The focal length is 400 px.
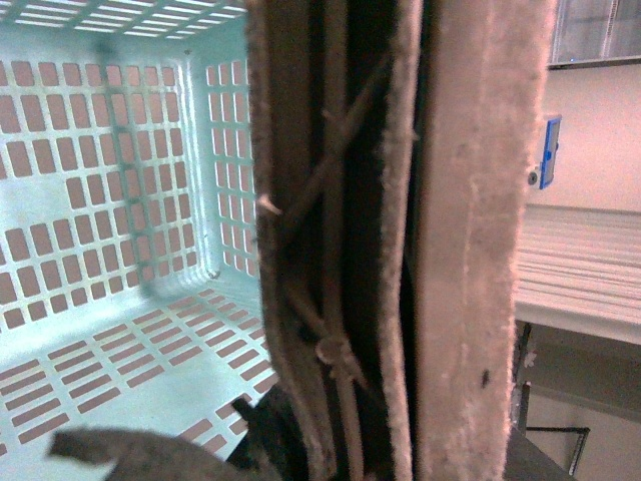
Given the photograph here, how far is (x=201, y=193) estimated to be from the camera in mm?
344

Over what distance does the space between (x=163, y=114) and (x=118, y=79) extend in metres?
0.04

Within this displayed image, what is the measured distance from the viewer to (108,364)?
0.28 m

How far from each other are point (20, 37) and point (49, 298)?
0.556 feet

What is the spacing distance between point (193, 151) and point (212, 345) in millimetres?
157

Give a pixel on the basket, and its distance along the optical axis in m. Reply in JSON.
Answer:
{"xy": [121, 200], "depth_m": 0.302}

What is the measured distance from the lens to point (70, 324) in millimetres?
297

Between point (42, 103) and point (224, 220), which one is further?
point (224, 220)

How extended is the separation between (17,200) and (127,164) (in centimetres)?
7.3

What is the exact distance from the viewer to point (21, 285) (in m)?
0.27

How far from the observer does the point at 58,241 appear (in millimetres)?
279

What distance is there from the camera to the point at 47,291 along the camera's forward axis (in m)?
0.28

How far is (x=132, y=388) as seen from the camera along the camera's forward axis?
10.12 inches

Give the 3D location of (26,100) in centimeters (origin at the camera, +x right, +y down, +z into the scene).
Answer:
(-18.3, -9.1, 24.7)

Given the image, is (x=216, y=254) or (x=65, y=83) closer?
(x=65, y=83)

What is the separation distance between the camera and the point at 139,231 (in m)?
0.32

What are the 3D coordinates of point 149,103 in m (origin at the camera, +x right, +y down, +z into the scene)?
(-0.127, -0.106, 0.296)

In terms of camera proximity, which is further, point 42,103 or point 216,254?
point 216,254
